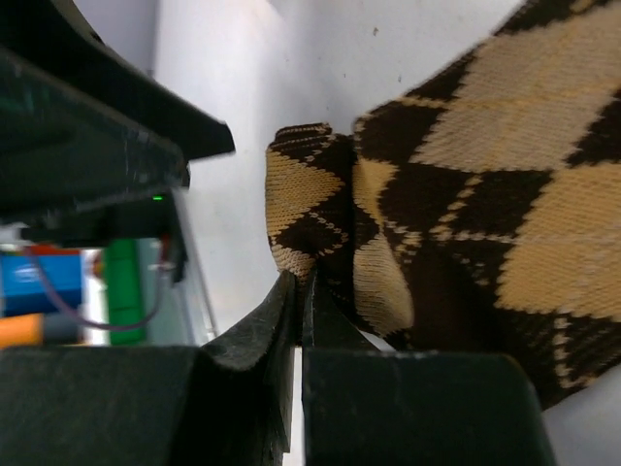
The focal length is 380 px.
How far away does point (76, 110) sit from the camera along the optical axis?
0.378 ft

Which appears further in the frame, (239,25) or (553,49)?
(239,25)

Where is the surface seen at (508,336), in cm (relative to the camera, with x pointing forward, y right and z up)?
(9.2, 4.6, -2.6)

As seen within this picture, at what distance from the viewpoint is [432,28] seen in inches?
4.65

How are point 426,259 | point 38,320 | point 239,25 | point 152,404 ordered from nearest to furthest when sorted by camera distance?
point 152,404 → point 426,259 → point 239,25 → point 38,320

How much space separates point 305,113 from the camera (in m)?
0.19

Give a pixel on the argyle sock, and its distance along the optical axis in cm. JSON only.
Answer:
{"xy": [466, 194], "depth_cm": 9.4}

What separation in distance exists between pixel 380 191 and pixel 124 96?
13.4 centimetres

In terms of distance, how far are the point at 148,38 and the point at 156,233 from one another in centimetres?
33.6

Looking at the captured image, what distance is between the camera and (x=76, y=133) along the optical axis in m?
0.12

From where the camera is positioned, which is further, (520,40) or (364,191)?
(364,191)

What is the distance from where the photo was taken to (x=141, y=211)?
1.512ft

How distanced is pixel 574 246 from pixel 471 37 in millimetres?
64

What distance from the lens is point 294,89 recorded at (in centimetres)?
19.6

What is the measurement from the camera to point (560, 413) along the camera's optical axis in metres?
0.09

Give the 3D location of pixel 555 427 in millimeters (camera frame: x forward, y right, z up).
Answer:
(91, 57, -48)

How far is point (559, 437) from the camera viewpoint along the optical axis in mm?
90

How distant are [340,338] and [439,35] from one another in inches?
3.76
